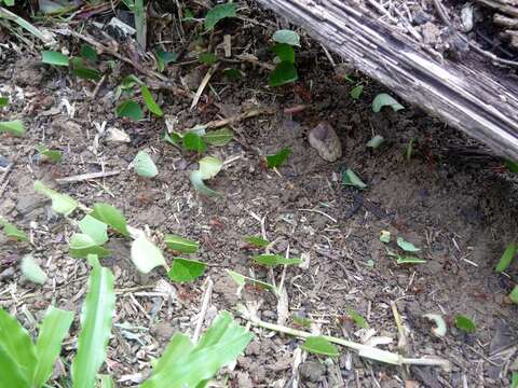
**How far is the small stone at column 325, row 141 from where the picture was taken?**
approximately 36.5 cm

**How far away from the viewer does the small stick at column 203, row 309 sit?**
approximately 32.6 cm

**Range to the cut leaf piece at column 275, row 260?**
approximately 33.0 cm

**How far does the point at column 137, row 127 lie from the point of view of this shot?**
approximately 36.5 cm

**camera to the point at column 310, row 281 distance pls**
approximately 33.9 cm

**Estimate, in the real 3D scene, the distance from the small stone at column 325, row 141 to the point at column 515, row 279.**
approximately 9.5 cm

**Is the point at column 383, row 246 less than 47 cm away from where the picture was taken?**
yes

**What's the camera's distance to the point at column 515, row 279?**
approximately 34.8 cm

